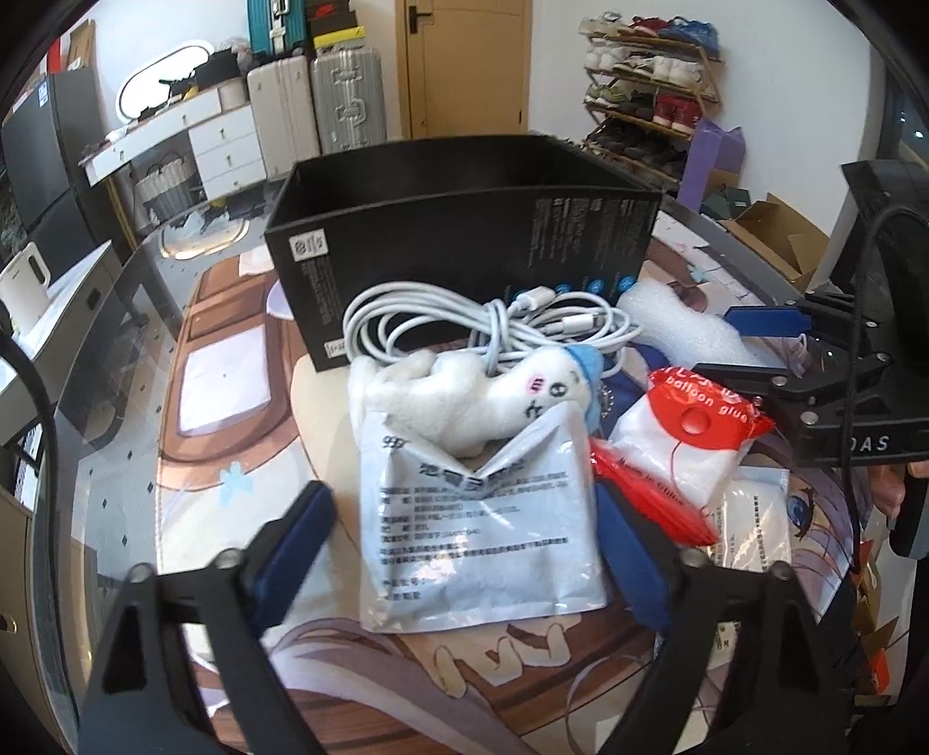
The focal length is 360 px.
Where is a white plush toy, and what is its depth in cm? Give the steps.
Position in the image: (443, 396)
Opposite edges: (349, 407), (598, 398)
Span in pixels = √((598 − 349)² + (407 − 398)²) = 249 px
Actual span ≈ 8.6 cm
Depth = focal length × actual span / span in pixels = 360 × 8.6 / 249 = 12.4 cm
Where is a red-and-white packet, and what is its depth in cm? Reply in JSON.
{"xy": [688, 434], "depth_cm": 10.6}
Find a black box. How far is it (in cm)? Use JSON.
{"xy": [485, 218], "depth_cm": 12.3}
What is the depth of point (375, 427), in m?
0.11
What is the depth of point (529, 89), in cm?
188.4
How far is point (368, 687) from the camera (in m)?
0.08
